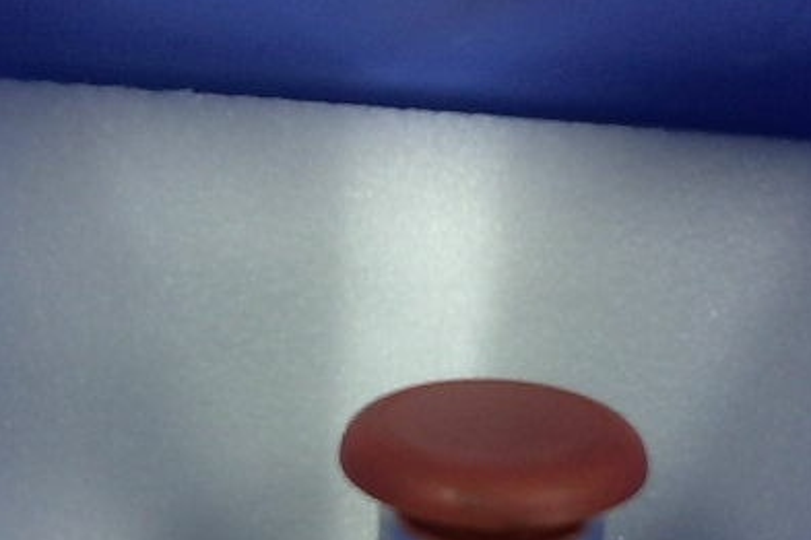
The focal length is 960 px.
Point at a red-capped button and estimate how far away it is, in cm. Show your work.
Pixel: (488, 464)
Opposite edges: (343, 465), (646, 465)
Span in the image = 646 - 343 = 303 px
Physical span: about 4.2 cm
Depth = focal length * physical span / span in the image = 960 * 4.2 / 303 = 13.3 cm
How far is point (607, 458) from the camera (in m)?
0.131
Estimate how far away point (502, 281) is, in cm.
16.6
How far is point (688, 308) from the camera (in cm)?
16.7
